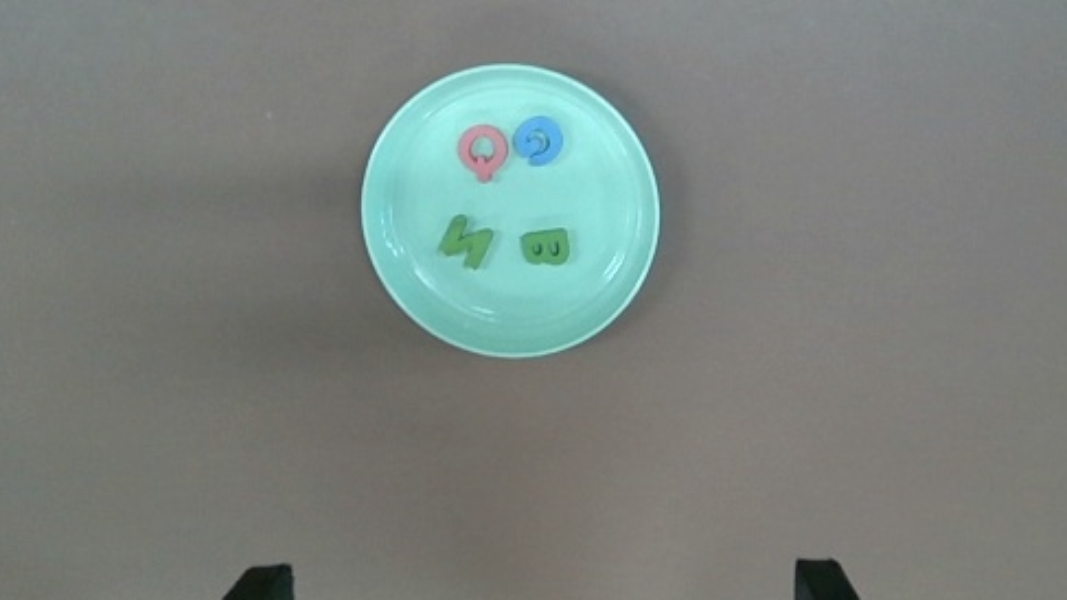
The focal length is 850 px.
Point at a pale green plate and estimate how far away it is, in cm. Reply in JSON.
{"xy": [564, 263], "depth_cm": 59.1}
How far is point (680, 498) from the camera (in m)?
0.639
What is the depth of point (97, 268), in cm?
60.7
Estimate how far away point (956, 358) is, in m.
0.605
